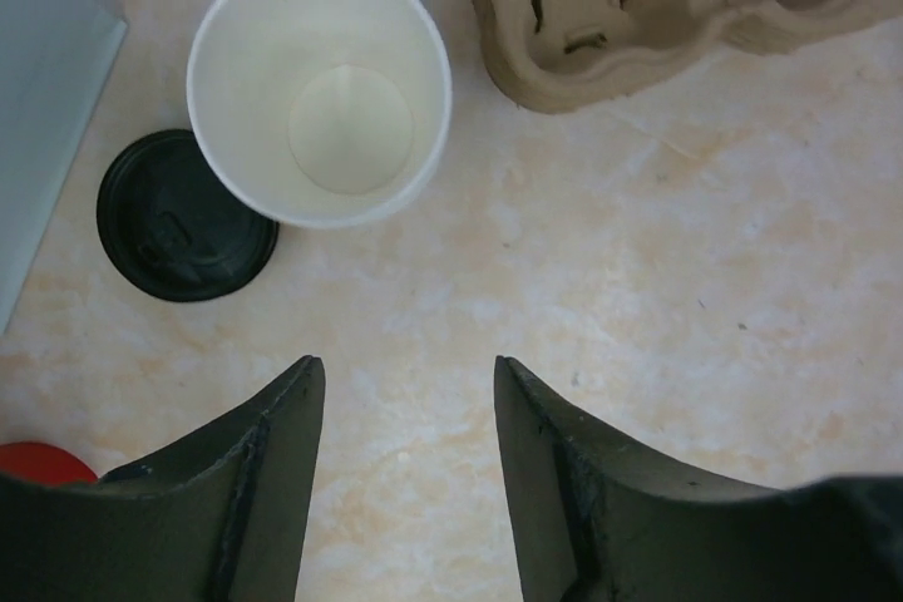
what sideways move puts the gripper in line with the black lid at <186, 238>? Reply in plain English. It comes to 12.4 centimetres left.
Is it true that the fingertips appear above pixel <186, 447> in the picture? Yes.
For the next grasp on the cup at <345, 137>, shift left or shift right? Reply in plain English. It's left for the cup at <345, 137>.
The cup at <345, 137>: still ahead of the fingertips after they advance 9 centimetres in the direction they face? Yes.
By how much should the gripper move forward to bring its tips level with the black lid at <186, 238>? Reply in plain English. 14.0 centimetres in the pointing direction.
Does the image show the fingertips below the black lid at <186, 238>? Yes.
